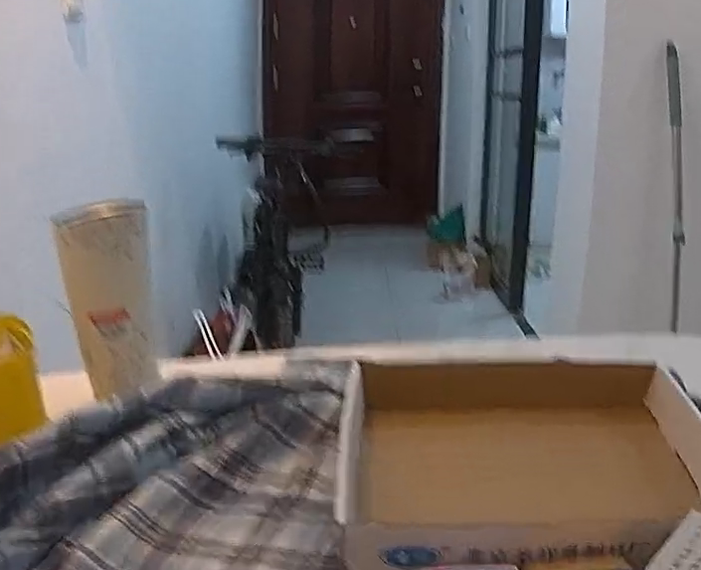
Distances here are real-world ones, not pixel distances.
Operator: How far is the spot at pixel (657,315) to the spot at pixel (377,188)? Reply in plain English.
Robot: Looks like 286 cm.
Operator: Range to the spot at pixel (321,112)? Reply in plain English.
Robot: The spot at pixel (321,112) sits about 414 cm away.
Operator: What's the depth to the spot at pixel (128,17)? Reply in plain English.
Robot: The depth is 156 cm.
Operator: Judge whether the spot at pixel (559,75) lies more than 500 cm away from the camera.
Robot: No
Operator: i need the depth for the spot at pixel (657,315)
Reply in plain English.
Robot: Estimated at 163 cm.
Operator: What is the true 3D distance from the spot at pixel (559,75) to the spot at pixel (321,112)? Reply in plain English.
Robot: Around 198 cm.
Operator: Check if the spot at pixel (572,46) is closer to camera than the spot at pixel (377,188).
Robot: Yes
